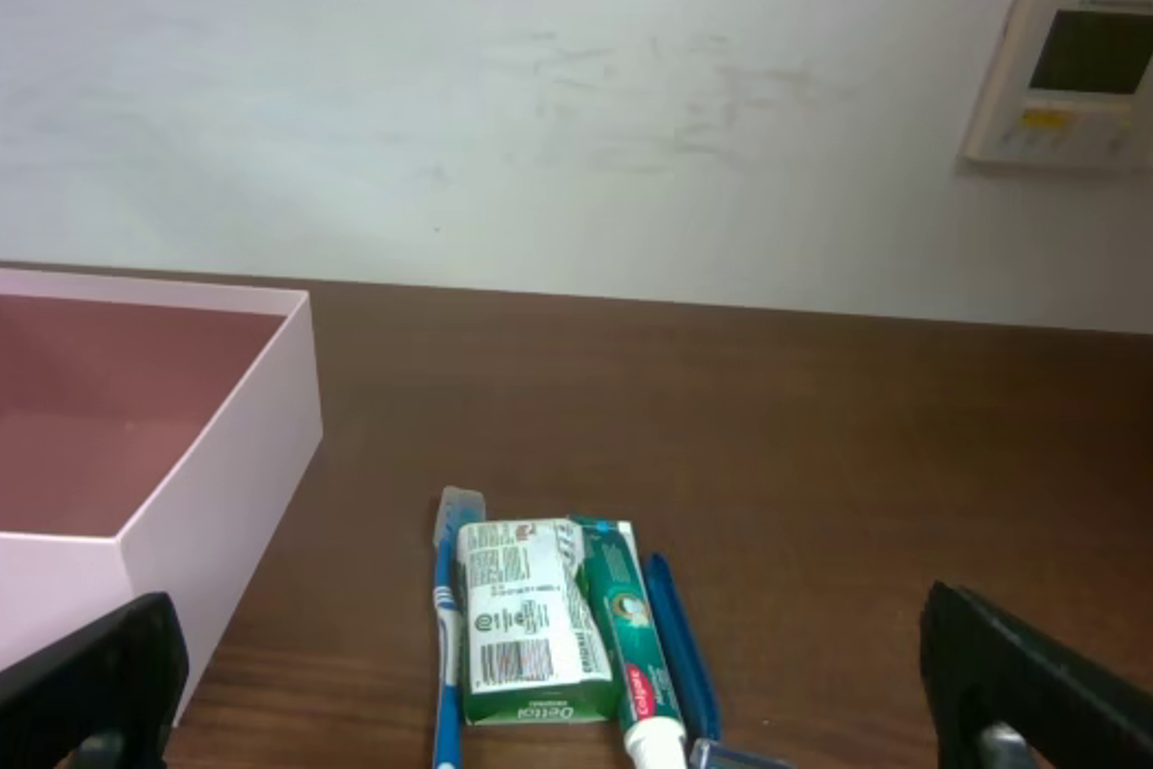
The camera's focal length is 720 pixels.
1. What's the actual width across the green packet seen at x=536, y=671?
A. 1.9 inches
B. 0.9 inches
A. 1.9 inches
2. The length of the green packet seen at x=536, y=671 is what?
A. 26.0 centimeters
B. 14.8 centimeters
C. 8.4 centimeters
C. 8.4 centimeters
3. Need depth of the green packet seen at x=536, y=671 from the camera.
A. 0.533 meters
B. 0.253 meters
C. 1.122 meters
B. 0.253 meters
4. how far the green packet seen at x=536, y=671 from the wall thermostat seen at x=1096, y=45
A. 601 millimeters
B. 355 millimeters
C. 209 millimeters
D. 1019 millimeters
A. 601 millimeters
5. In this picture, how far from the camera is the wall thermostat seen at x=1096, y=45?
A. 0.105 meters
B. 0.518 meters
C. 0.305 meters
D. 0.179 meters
B. 0.518 meters
